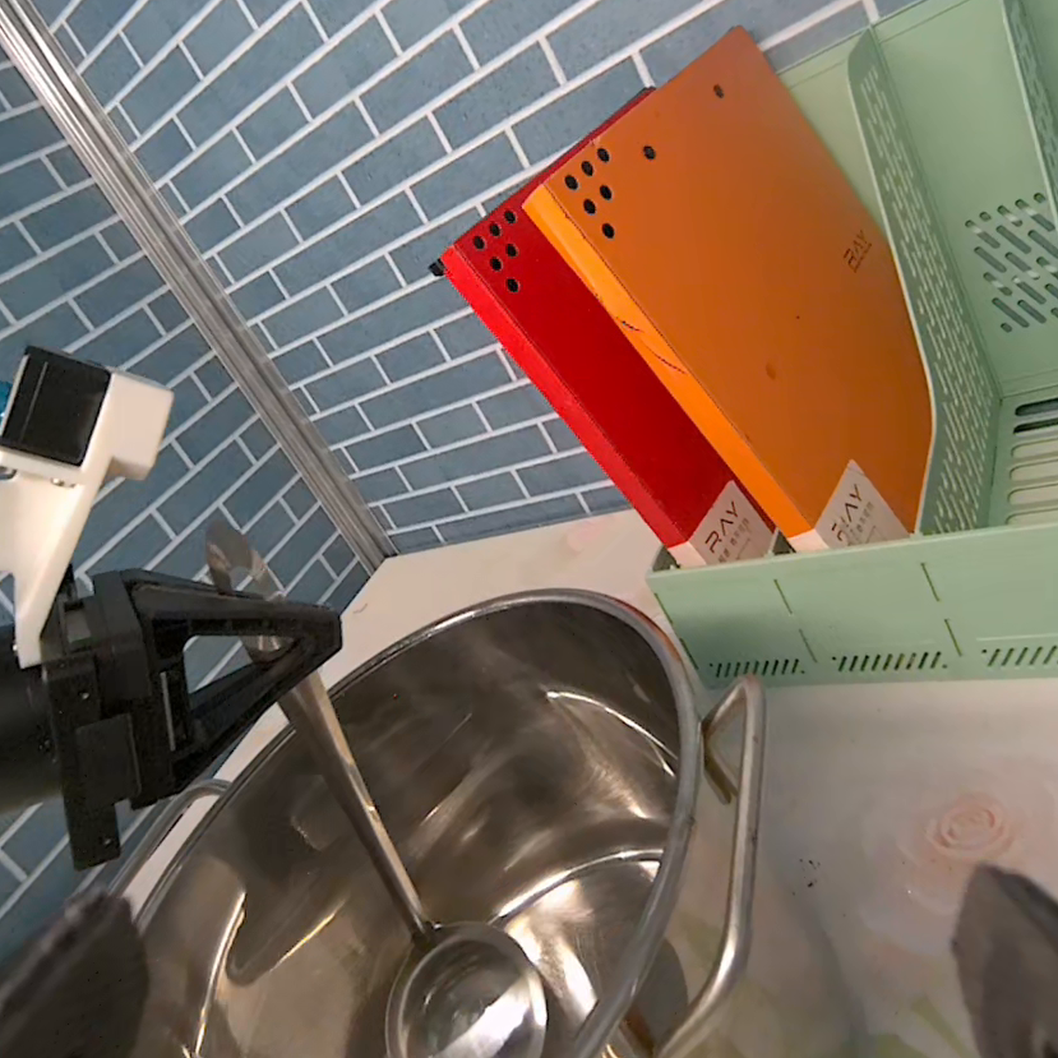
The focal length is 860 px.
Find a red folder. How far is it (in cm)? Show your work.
Pixel: (526, 292)
Edges: (502, 204), (696, 565)
Size in the image = √((696 - 502)² + (565 - 204)²) = 410 px
True size ≈ 22.2 cm
Distance from the camera = focal length × true size / size in the image = 860 × 22.2 / 410 = 46.6 cm
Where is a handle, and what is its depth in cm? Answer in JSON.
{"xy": [738, 788], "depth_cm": 25.9}
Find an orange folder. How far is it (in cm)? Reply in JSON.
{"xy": [721, 240], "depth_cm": 46.4}
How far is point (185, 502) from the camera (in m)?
0.90
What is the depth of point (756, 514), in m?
0.53
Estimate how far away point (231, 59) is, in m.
0.80
